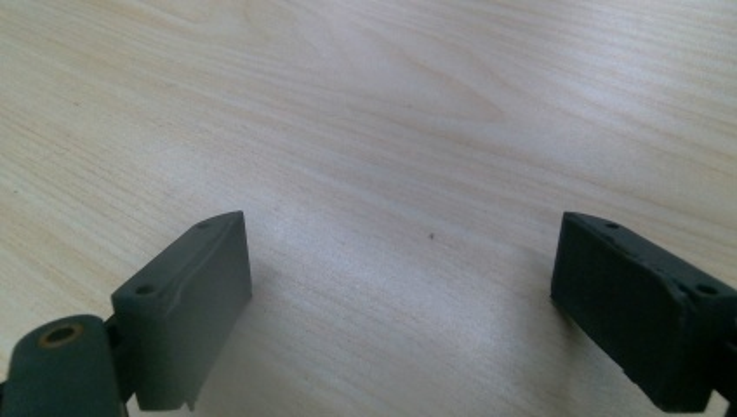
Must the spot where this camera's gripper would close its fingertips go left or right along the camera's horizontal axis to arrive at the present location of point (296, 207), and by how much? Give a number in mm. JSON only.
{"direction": "left", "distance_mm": 31}

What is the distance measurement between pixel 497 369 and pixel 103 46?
0.18 metres

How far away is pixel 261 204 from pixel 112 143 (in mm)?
59

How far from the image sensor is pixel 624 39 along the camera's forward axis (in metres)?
0.15

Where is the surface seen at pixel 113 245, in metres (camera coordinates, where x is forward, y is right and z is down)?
(0.109, -0.074, 0.011)

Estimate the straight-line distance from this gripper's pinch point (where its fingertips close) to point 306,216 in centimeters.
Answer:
2.7

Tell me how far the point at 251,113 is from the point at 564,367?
0.12 meters

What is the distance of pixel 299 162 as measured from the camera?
123 millimetres

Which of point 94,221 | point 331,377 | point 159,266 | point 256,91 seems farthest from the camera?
point 256,91

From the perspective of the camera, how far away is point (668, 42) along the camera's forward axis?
0.488ft

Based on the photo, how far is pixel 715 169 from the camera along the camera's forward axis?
121 mm

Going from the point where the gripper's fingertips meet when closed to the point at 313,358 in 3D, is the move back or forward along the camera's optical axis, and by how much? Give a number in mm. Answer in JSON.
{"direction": "back", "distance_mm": 18}

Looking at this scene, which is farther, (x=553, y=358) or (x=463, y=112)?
(x=463, y=112)

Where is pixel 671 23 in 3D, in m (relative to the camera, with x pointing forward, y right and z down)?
(0.154, 0.125, -0.076)

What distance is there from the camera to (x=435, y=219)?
0.11m

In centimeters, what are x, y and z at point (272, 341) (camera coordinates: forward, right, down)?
(9.7, -2.5, 3.4)

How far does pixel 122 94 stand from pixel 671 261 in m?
0.17

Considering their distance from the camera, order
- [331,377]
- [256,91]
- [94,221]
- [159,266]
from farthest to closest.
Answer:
[256,91], [94,221], [331,377], [159,266]

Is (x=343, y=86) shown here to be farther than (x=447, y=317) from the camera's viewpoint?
Yes

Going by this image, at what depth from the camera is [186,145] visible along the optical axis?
0.13 meters

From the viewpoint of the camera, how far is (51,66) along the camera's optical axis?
14.4 cm

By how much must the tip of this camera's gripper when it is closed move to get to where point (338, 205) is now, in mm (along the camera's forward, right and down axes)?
(3, -18, -7)

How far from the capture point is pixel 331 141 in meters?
0.13

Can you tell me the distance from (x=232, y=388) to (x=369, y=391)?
1.32 inches

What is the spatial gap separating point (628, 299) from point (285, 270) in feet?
0.26

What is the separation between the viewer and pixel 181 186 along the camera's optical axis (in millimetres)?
119

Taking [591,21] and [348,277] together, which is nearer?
[348,277]
